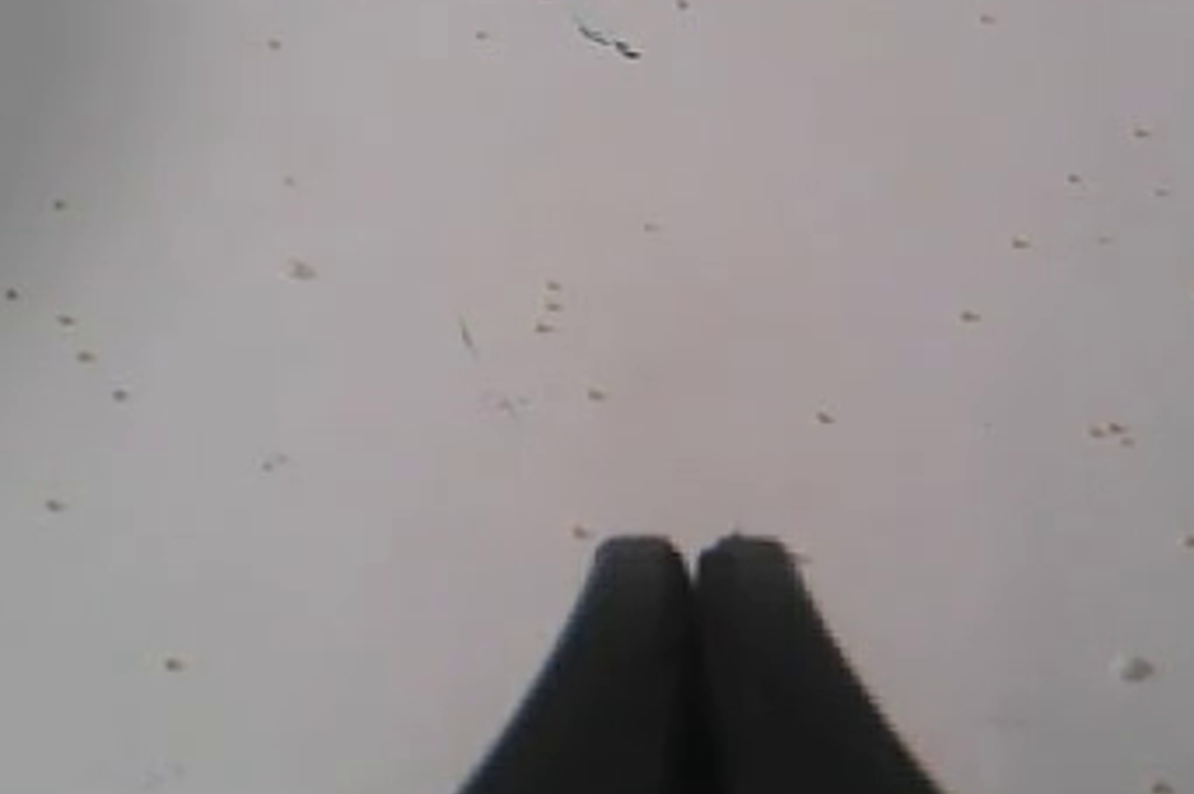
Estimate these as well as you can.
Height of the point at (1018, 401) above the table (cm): 0.0
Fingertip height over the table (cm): 11.4
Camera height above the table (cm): 22.5
